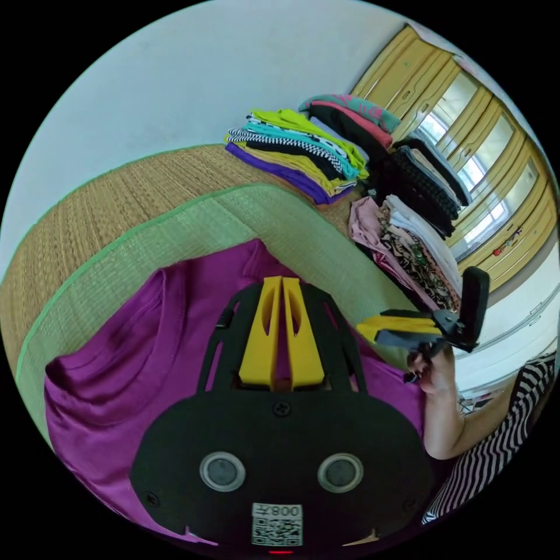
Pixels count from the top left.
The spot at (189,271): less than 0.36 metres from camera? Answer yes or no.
yes
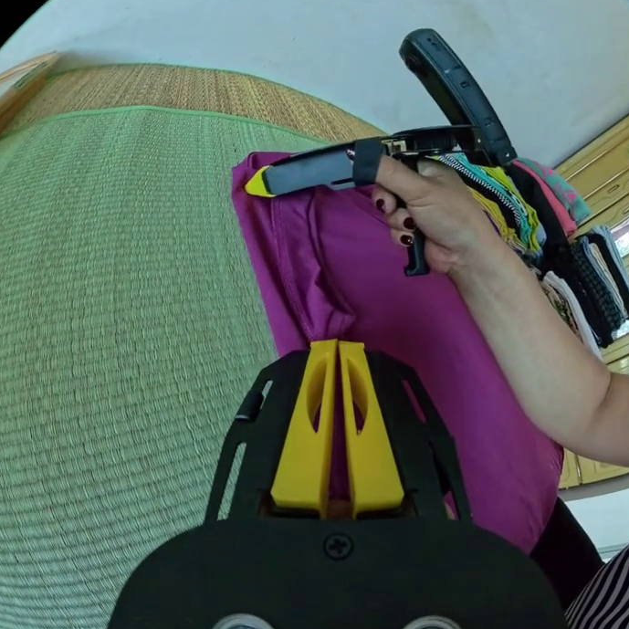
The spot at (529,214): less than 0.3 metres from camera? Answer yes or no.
no
